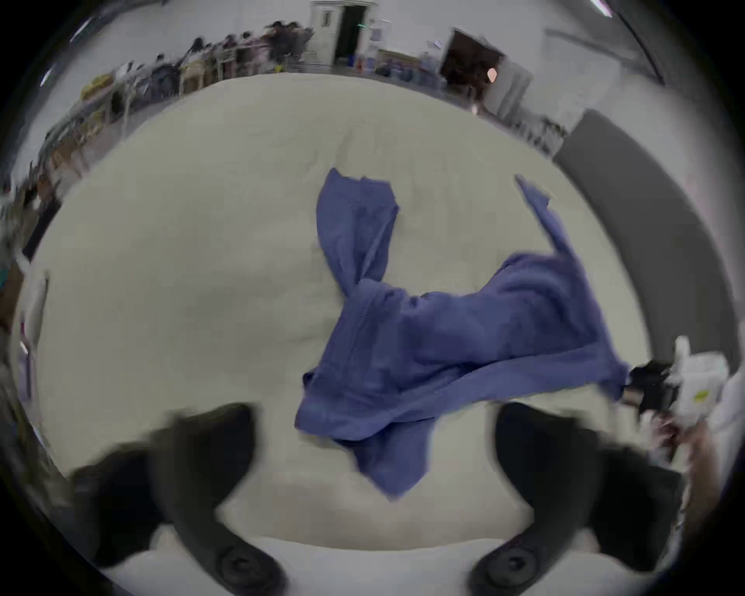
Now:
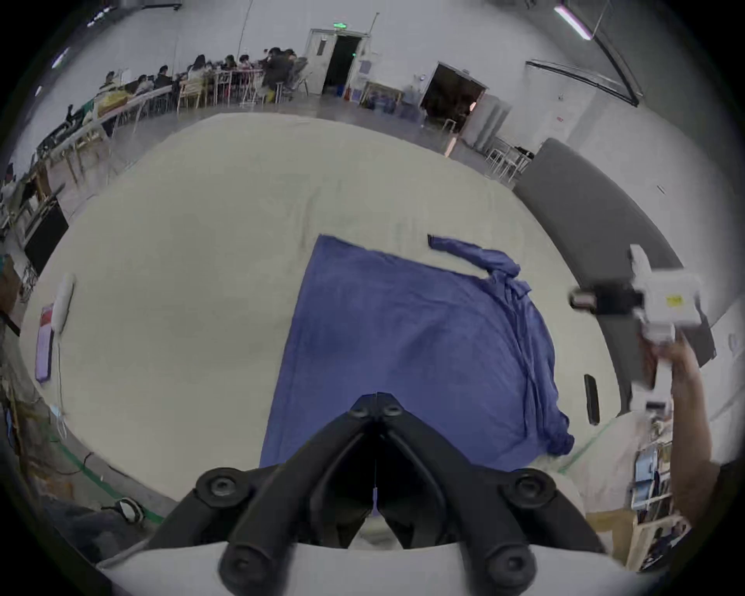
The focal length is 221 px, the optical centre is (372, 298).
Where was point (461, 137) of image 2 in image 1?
[483, 105]
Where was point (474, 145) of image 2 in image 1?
[497, 113]
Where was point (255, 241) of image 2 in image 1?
[268, 190]
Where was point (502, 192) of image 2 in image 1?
[545, 160]
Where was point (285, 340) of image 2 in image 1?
[328, 359]
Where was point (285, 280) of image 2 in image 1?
[319, 248]
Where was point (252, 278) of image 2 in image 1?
[262, 246]
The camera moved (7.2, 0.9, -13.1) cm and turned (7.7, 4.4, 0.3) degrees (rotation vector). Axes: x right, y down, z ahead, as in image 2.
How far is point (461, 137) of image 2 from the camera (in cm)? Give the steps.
Match in image 1: (483, 105)
Lens distortion: too large to triangulate
Estimated depth ≈ 512.9 cm
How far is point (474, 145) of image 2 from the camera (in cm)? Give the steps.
Match in image 1: (497, 113)
Lens distortion: too large to triangulate
Estimated depth ≈ 486.2 cm
